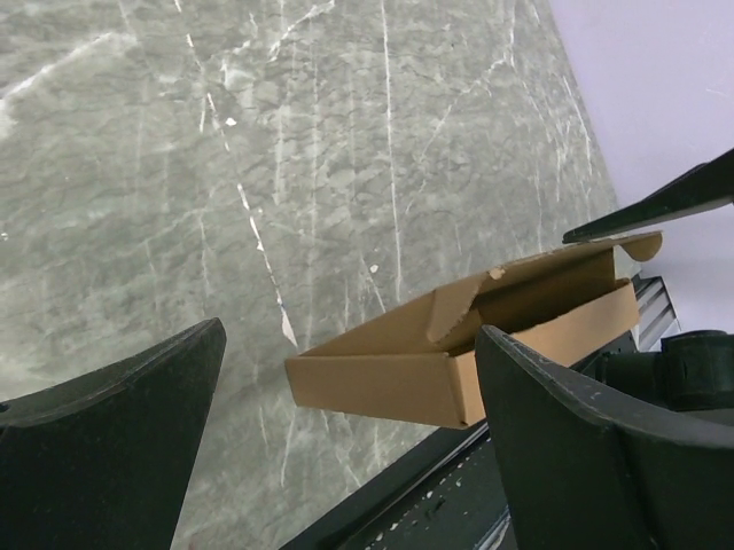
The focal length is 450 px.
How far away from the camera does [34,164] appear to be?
219 mm

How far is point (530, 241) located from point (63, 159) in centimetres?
42.6

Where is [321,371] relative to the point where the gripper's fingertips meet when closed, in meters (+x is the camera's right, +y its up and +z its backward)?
(-0.018, -0.034, -0.098)

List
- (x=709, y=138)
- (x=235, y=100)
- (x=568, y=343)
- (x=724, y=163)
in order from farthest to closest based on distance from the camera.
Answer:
(x=709, y=138) → (x=235, y=100) → (x=568, y=343) → (x=724, y=163)

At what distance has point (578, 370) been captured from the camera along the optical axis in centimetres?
48.7

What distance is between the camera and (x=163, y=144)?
0.857 ft

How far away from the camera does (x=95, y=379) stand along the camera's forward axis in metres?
0.092

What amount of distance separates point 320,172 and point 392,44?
0.173m

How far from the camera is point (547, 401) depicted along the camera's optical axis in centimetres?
8.9

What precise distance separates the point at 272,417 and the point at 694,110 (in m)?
0.687

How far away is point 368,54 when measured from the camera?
15.36 inches

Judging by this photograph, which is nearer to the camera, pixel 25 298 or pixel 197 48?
pixel 25 298

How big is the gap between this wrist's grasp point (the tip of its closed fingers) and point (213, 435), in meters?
0.141

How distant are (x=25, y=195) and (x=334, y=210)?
182mm

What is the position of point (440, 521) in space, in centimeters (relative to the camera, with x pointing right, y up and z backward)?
(5.6, -18.0, -32.8)

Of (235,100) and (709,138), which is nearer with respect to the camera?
(235,100)

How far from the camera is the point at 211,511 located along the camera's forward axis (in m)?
0.236

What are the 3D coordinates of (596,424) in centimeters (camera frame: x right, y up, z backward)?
(3.7, -2.3, -7.1)

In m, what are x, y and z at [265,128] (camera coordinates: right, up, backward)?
(-0.069, 0.102, -0.307)

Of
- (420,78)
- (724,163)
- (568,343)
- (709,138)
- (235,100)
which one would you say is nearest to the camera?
(724,163)

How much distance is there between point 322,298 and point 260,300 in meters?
0.046

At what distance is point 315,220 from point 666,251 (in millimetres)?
618

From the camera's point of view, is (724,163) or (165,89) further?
(165,89)

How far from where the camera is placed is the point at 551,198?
1.773 ft

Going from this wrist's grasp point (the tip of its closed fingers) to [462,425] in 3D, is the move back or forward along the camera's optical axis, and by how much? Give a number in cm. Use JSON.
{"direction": "forward", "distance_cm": 3.1}

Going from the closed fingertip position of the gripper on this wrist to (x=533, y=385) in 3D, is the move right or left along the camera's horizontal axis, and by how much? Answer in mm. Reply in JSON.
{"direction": "right", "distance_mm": 42}

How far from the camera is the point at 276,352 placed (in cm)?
27.8
